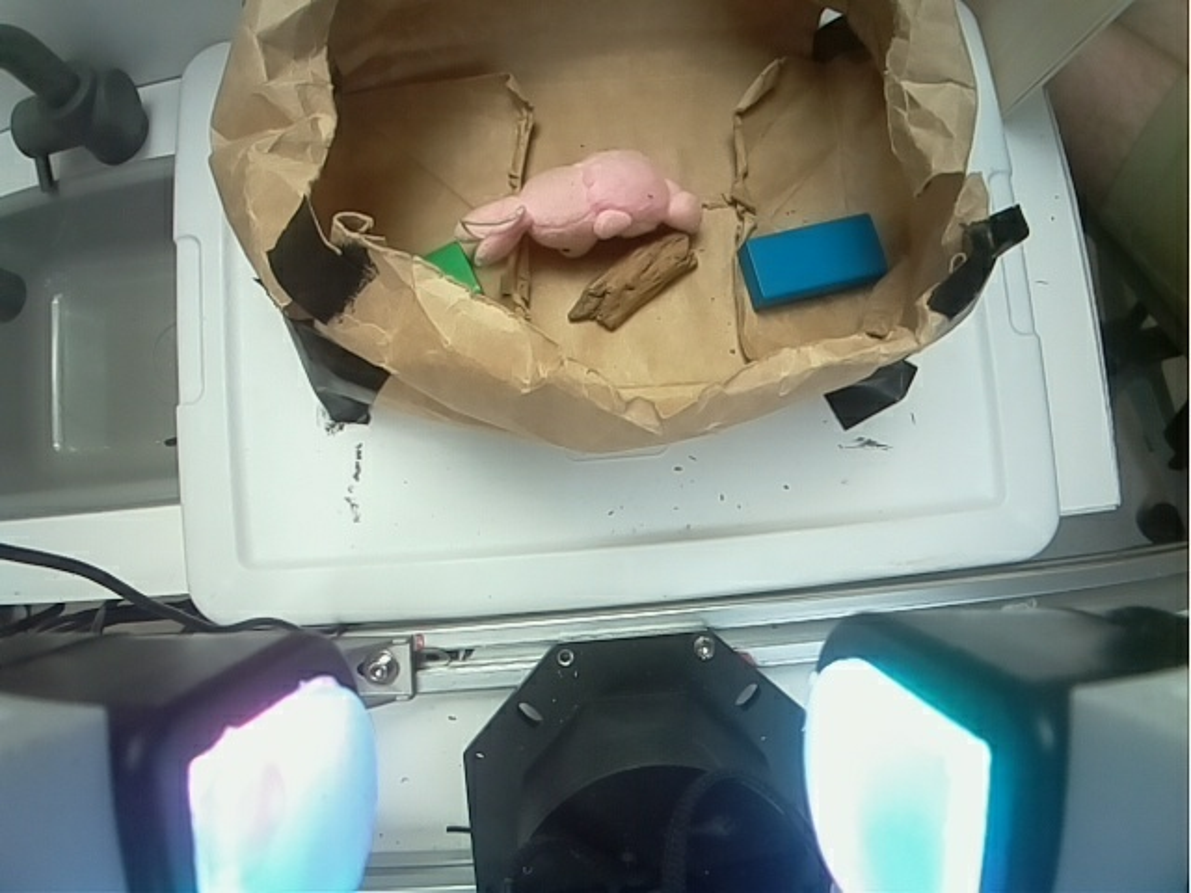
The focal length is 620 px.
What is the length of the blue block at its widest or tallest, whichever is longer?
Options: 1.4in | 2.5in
2.5in
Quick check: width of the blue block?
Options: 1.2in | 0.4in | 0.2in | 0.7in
1.2in
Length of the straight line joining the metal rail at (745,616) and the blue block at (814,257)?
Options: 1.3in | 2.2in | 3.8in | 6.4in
6.4in
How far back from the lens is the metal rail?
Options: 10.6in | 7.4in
10.6in
